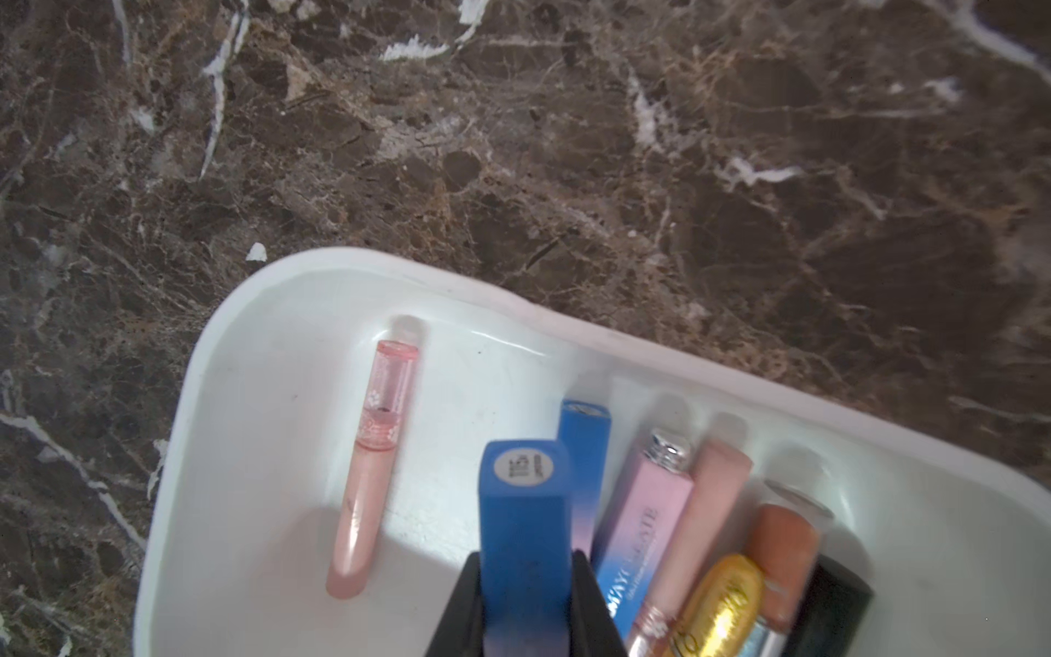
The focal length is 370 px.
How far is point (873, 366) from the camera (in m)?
0.144
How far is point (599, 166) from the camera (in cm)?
15.2
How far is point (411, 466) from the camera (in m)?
0.165
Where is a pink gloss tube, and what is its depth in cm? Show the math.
Pixel: (396, 354)
Endpoints: (341, 598), (399, 342)
Apparent span = √((399 − 341)² + (598 − 342)²) = 262 px
True span ≈ 10.6 cm
Depth = focal length × true span ÷ apparent span = 370 × 10.6 ÷ 262 = 15.0 cm
